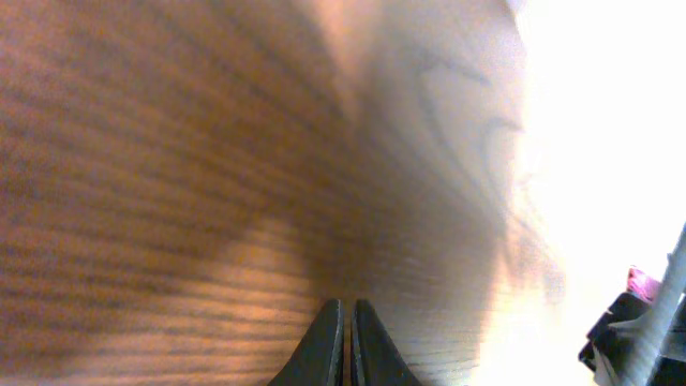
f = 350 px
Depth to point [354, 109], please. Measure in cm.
That's 15.4 centimetres.
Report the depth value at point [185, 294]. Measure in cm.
10.7 centimetres.
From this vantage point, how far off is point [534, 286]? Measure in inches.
The camera is 15.5 inches from point [534, 286].
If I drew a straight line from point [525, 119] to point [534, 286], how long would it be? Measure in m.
My estimate is 0.195 metres.
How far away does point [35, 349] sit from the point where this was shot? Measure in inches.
The camera is 3.2 inches from point [35, 349].
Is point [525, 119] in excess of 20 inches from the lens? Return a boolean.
False
